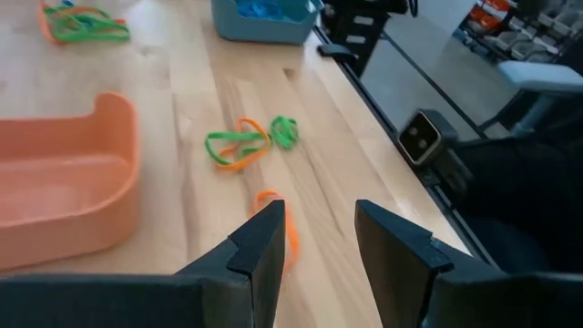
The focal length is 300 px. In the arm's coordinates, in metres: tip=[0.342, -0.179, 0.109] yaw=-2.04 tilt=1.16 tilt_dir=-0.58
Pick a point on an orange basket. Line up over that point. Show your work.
Orange basket: at (64, 183)
Where the gripper would land: (267, 321)
Offset right in the picture ≈ -0.157 m
Offset up in the picture ≈ 0.078 m
Picture right, in the arm's axes = (cos(yaw), sin(yaw)) = (cos(-2.04), sin(-2.04)) = (-0.452, -0.892)
Picture up, in the arm's axes = (-sin(yaw), cos(yaw)) = (0.892, -0.452)
Move = offset right × picture right + offset up × picture up = -0.157 × (-0.452, -0.892) + 0.078 × (0.892, -0.452) = (0.141, 0.105) m
Goal = tip + move = (0.342, -0.179) + (0.141, 0.105) = (0.483, -0.074) m
Length of the move = √(0.141² + 0.105²) = 0.176 m
Lined up to begin with (within 0.02 m)? 0.176 ≥ 0.02, so no
